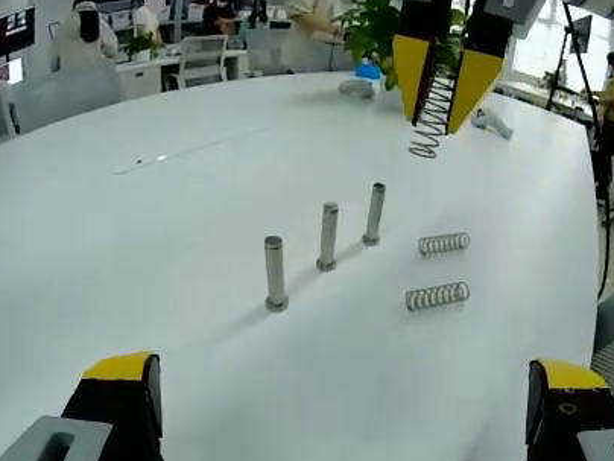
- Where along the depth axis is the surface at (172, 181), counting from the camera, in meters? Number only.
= 0.39
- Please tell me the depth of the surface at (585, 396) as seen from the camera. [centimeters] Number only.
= 6
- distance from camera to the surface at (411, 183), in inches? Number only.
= 16
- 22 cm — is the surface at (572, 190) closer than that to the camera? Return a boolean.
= false
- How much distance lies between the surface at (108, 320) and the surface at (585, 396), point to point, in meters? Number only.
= 0.28
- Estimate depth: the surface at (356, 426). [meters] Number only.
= 0.16
